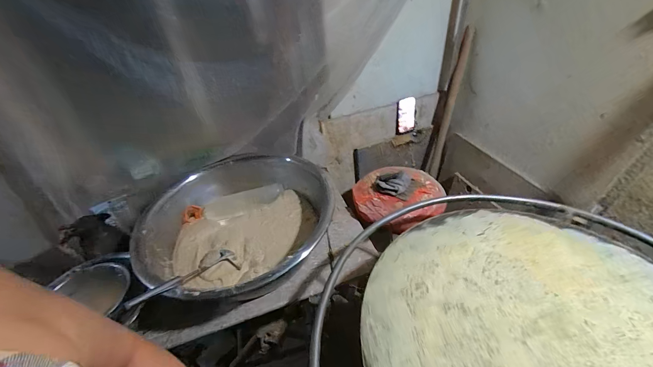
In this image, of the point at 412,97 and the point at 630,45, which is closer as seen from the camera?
the point at 630,45

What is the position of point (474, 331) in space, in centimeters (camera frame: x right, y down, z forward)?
(26.3, 26.3, 49.6)

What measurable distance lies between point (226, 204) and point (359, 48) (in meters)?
0.768

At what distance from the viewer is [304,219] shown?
97.2cm

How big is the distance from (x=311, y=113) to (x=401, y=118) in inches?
16.43

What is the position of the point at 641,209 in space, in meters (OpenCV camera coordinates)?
(0.820, 0.069, 0.726)

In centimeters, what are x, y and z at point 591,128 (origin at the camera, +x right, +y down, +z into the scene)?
(77.2, -15.9, 81.1)

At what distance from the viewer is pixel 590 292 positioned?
533 mm

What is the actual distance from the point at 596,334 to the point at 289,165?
3.008 feet

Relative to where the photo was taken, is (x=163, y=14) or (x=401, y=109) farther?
(x=401, y=109)

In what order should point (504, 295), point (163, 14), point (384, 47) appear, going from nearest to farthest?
point (504, 295) < point (163, 14) < point (384, 47)

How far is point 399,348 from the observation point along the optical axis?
48.3 centimetres

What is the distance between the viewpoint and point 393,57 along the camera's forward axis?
1.076 meters

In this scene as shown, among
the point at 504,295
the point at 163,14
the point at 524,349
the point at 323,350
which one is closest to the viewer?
the point at 524,349

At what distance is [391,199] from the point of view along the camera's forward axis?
0.983 metres

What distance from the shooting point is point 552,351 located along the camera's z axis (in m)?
0.459

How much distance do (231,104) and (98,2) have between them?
409 mm

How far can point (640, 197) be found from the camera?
72.2cm

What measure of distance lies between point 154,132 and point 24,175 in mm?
389

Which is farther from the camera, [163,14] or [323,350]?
[323,350]

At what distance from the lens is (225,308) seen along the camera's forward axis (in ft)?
2.658

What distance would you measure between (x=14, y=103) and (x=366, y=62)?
1.114 meters

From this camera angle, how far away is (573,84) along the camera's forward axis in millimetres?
854
